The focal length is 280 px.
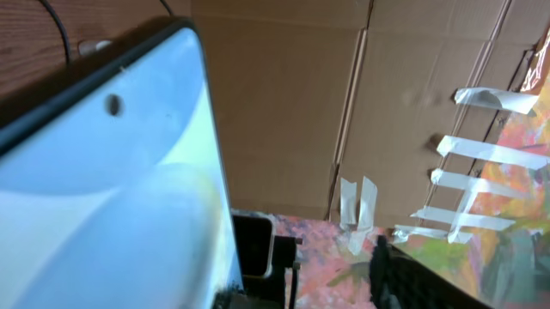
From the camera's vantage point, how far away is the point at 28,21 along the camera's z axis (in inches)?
11.61

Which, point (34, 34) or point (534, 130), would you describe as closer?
point (34, 34)

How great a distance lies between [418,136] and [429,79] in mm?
160

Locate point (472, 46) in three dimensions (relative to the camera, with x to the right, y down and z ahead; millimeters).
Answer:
(485, -268, 684)

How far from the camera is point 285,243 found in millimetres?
211

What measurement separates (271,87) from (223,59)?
0.151 metres

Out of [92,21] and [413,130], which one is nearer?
[92,21]

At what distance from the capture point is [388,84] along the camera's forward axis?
0.741 m

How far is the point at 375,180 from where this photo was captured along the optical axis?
2.872 feet

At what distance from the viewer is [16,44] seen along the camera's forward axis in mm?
285

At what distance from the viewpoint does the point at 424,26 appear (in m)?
0.673

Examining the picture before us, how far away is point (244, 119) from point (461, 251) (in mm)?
885

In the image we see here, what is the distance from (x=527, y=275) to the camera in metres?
1.003

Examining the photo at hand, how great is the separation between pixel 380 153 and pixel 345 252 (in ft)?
1.396

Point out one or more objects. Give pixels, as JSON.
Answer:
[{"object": "phone", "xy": [104, 197]}]

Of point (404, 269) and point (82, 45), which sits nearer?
point (404, 269)

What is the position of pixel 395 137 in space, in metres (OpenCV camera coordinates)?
(0.346, -0.050, 0.806)

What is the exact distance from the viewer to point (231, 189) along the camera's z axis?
94.3 centimetres
